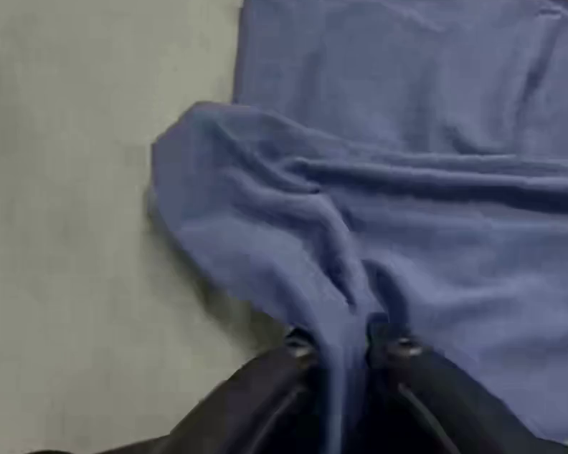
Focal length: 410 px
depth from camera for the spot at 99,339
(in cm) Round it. about 14cm
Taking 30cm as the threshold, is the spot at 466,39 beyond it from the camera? no
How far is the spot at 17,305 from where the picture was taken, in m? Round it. about 0.15m
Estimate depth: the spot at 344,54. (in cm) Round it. about 23cm
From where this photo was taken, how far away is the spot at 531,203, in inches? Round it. about 7in
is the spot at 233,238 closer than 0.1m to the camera no
